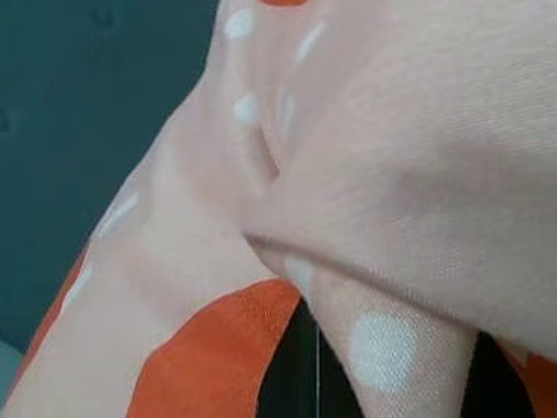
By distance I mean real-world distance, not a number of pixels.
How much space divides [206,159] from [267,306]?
4.5cm

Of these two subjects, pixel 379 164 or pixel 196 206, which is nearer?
pixel 379 164

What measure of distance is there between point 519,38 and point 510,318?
30 mm

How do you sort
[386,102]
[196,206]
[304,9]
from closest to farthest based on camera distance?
[386,102], [304,9], [196,206]

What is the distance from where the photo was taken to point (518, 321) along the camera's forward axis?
2.58 inches

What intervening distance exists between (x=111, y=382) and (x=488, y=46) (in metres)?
0.11

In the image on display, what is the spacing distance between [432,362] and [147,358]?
8.2 cm

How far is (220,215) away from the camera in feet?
0.44

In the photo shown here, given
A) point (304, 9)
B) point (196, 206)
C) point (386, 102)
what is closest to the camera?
point (386, 102)

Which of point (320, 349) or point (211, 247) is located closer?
point (320, 349)

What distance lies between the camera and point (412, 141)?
2.45 inches

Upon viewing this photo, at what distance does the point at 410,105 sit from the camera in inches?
2.44

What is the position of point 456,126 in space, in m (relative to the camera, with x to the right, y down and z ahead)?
(0.018, -0.008, 0.061)

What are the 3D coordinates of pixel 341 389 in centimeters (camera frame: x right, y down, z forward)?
(0.7, 2.0, 7.0)

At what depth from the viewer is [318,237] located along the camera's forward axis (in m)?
0.07

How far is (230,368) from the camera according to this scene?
0.11 metres

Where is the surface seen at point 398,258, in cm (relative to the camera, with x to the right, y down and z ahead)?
(1.3, 0.5, 6.4)

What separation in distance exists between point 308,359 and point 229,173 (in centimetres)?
6.7

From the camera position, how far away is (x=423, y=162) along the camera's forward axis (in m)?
0.06

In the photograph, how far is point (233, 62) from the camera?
0.472 feet

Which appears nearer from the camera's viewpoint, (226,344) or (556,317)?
(556,317)

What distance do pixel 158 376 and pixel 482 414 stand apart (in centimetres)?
7.4

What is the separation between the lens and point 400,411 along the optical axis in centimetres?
6.4
